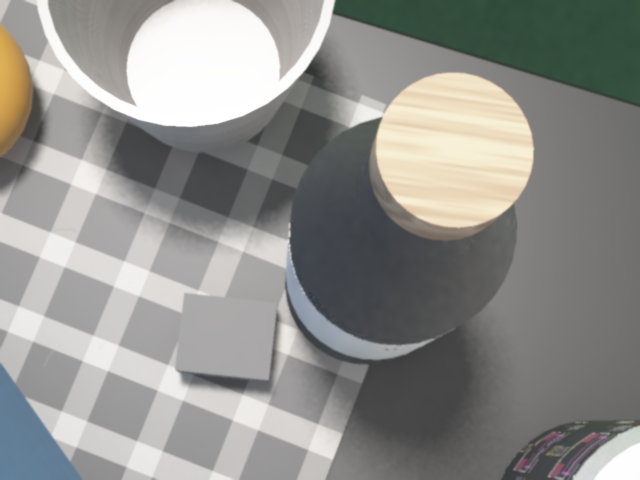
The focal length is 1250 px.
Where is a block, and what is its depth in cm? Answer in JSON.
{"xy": [226, 337], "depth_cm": 44.1}
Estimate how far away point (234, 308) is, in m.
0.44
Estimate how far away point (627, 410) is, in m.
0.47
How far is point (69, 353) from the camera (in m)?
0.46
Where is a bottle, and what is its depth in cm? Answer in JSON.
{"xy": [408, 220], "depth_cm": 24.2}
